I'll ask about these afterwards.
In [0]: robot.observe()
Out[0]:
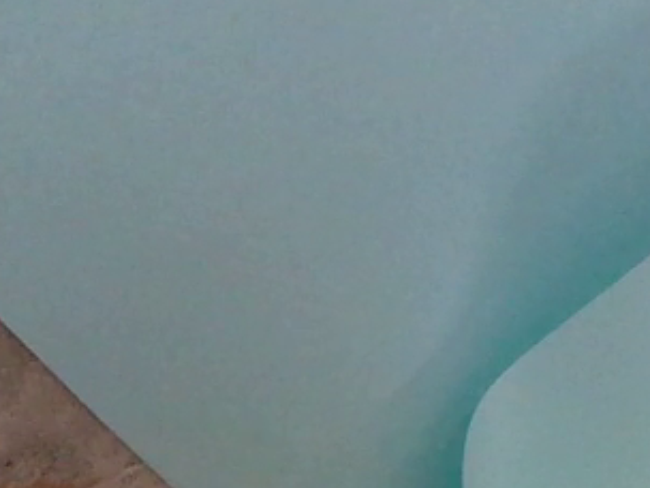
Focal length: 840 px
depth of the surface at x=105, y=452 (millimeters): 89
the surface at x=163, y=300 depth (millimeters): 91
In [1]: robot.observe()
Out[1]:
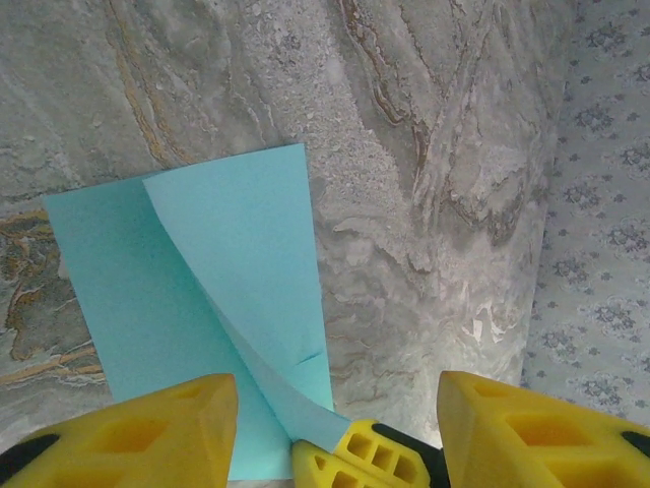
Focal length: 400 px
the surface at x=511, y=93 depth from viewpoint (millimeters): 377
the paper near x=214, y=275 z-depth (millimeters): 149
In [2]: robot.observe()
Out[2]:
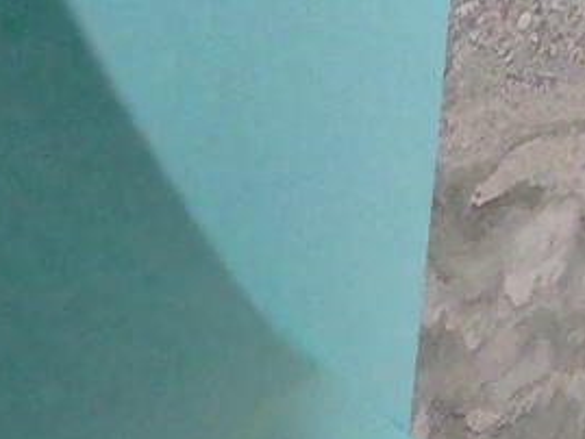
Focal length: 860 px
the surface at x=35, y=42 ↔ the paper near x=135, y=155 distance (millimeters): 12
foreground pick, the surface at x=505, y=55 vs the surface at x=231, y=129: surface at x=231, y=129
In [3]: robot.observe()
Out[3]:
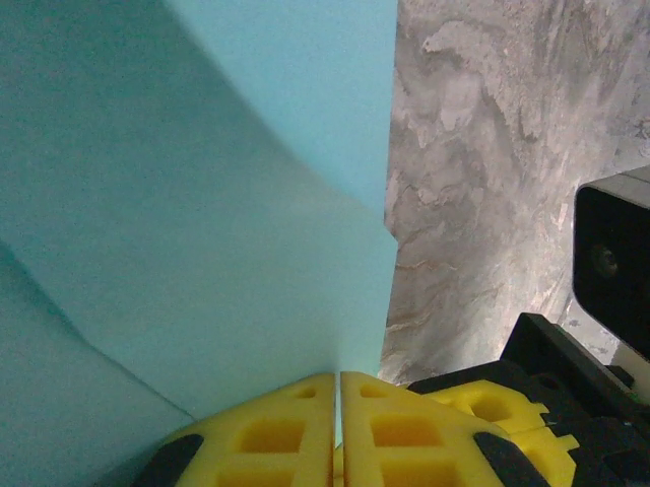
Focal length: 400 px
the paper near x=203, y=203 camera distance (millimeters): 56
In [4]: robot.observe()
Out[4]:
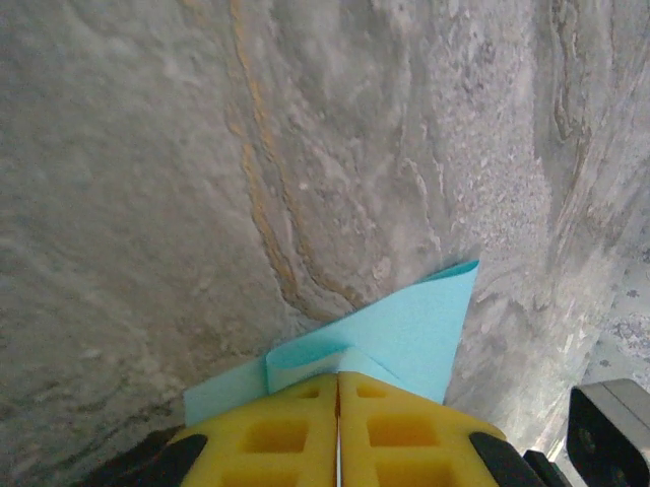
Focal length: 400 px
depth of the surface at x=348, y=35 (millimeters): 65
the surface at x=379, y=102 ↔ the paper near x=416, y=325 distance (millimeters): 65
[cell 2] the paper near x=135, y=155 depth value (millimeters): 67
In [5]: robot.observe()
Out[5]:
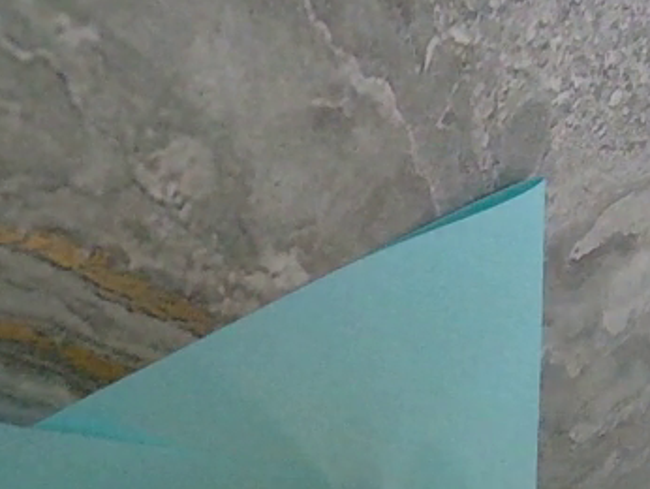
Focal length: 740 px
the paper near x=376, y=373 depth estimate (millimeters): 83
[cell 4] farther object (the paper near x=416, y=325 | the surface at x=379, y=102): paper near x=416, y=325
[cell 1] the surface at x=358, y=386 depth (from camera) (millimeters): 240
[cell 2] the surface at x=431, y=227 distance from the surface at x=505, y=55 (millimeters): 24
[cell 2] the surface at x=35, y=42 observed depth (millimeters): 59
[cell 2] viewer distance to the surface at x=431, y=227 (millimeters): 105
